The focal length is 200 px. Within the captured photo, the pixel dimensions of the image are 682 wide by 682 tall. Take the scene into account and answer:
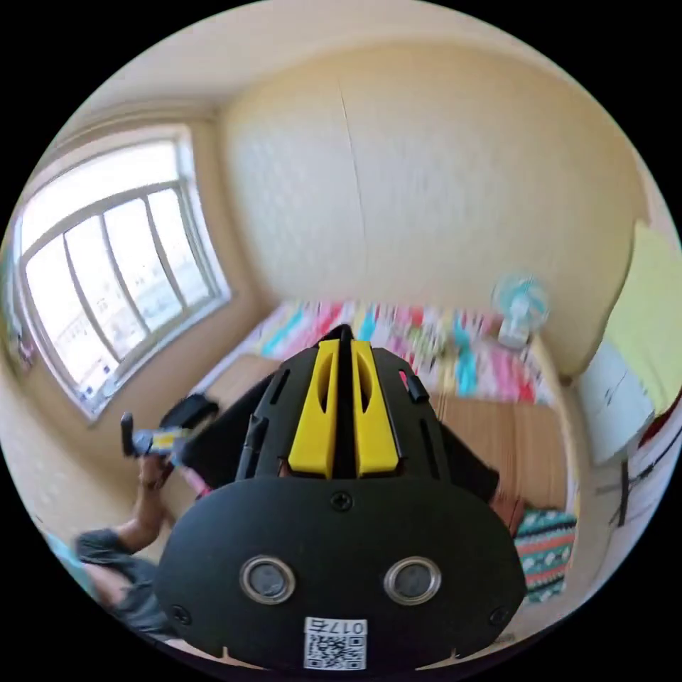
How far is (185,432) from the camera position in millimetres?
766
